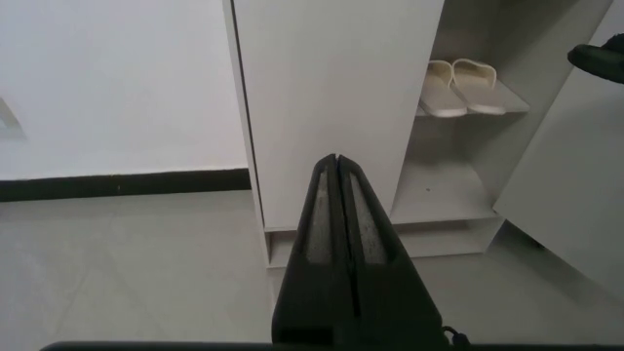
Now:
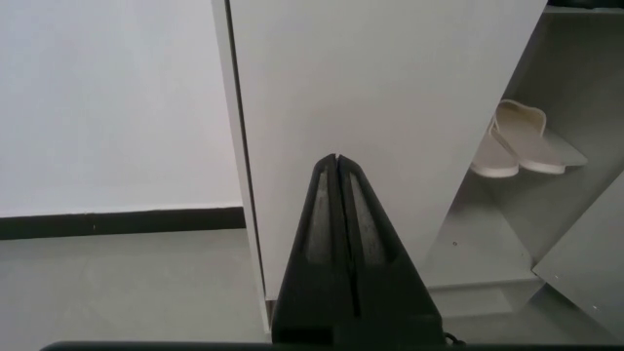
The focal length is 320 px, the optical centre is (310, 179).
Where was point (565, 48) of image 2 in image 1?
[512, 17]
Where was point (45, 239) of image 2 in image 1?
[76, 199]
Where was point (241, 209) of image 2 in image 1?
[246, 170]
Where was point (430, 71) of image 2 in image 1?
[378, 19]
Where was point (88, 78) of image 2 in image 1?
[118, 51]
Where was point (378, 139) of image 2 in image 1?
[346, 75]
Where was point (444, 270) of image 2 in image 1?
[417, 209]
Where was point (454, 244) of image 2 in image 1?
[428, 189]
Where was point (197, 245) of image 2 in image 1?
[208, 202]
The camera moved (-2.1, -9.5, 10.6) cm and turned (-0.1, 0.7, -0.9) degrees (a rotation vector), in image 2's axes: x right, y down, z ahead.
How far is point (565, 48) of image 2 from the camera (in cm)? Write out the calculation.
Same point in image 1: (512, 17)
Lens distortion: small
Corrected for the turn = (512, 17) rotated by (0.1, -0.7, 0.9) degrees = (509, 21)
Parallax in x = 509 − 565 = -56 px
Pixels from centre = 509 − 310 = 199 px
Depth = (focal length × move right − pixels from centre × move ahead) ÷ parallax = (320 × (-2.1) − 199 × 10.6) ÷ (-56) = (-672 − 2109.4) ÷ (-56) = -2781.4 ÷ (-56) = 49.7 cm
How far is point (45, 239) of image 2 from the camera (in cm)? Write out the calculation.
Same point in image 1: (76, 199)
Lens distortion: small
Corrected for the turn = (76, 199) rotated by (0.1, -0.7, 0.9) degrees = (70, 195)
Parallax in y = 195 − 239 = -44 px
Pixels from centre = 195 − 179 = 16 px
Depth = (focal length × move down − pixels from centre × move ahead) ÷ parallax = (320 × (-9.5) − 16 × 10.6) ÷ (-44) = (-3040 − 169.6) ÷ (-44) = -3209.6 ÷ (-44) = 72.9 cm
